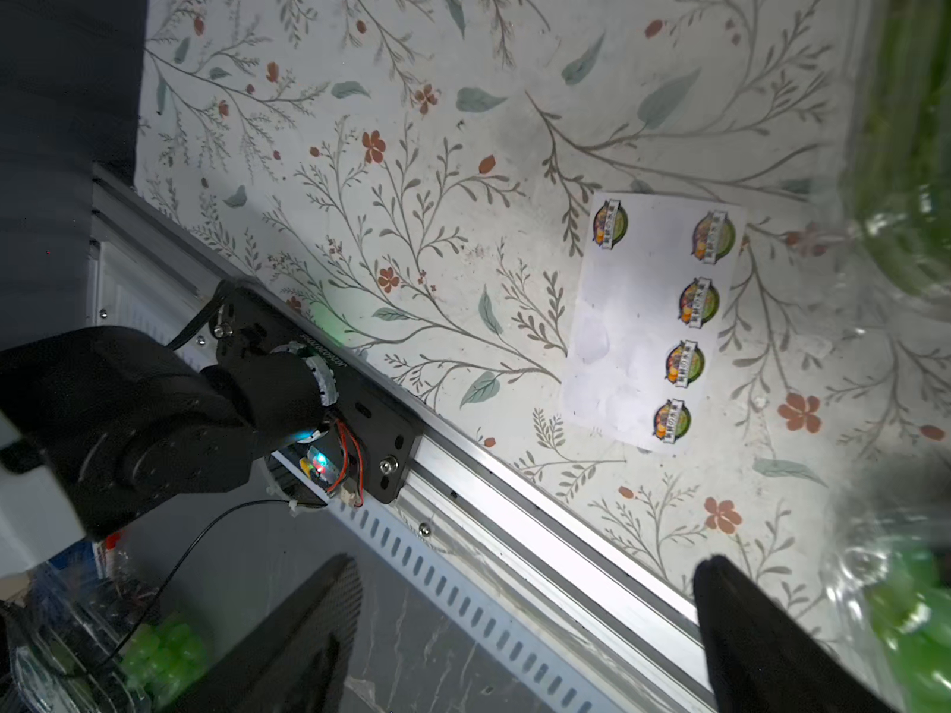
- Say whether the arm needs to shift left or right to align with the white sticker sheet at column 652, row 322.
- Right
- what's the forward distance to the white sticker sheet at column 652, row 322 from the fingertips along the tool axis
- 12.7 cm
